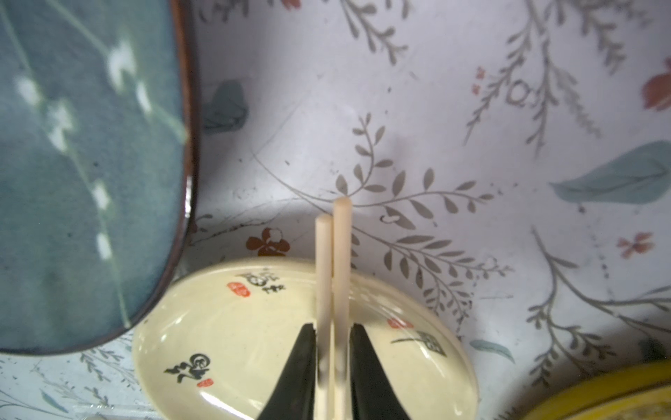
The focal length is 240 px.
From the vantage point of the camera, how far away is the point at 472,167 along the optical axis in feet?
0.256

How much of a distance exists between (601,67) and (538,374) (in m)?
0.124

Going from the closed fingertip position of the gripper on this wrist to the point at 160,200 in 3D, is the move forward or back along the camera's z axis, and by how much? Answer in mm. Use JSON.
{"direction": "back", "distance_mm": 30}

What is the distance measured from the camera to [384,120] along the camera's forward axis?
2.92 inches

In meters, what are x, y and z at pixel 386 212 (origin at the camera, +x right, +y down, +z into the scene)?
(0.020, 0.002, 0.086)

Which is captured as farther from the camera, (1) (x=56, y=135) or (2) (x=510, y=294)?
(2) (x=510, y=294)

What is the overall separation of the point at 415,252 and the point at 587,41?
7.4 cm

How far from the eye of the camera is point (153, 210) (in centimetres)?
6.8

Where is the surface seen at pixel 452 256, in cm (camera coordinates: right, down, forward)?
(4.6, 1.8, 9.1)

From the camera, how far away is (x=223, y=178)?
8.4 centimetres

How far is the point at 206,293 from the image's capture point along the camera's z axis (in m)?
0.093

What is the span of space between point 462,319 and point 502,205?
0.167 feet

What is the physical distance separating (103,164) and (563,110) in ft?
0.464

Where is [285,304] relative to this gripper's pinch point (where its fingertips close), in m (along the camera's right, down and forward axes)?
(-0.021, -0.011, 0.006)

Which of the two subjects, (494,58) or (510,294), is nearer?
(494,58)

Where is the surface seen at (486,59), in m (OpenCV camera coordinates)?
(0.044, -0.038, 0.066)

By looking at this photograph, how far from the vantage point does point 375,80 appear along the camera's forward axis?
7.0 cm

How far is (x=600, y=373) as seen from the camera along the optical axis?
4.30 inches

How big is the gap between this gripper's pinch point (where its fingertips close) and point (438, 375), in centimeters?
5.0

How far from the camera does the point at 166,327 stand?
0.101 m

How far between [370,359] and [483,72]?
0.087 m

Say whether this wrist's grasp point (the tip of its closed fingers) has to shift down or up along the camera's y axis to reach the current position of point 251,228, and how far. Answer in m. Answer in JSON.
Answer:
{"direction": "up", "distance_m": 0.042}

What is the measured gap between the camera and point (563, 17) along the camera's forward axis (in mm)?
61

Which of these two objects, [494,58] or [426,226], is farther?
[426,226]

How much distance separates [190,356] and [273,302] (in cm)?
5.7
